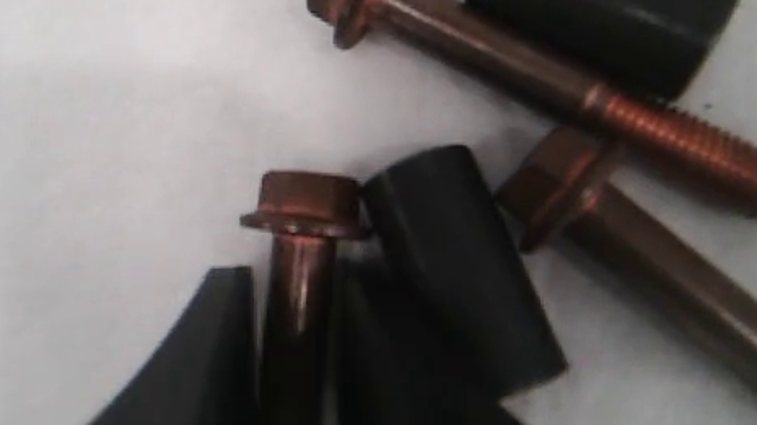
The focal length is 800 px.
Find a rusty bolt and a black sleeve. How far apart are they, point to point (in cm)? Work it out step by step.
Rusty bolt: at (297, 329), depth: about 10.8 cm
Black sleeve: at (464, 269), depth: about 10.1 cm
Offset across the image: about 2.3 cm
Depth offset = 10.8 - 10.1 = 0.7 cm
Straight-line distance = sqrt(offset across the image^2 + depth offset^2) = sqrt(2.3^2 + 0.7^2) = 2.4 cm
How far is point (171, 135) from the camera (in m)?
0.13
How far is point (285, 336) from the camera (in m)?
0.11
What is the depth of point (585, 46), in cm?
10.7
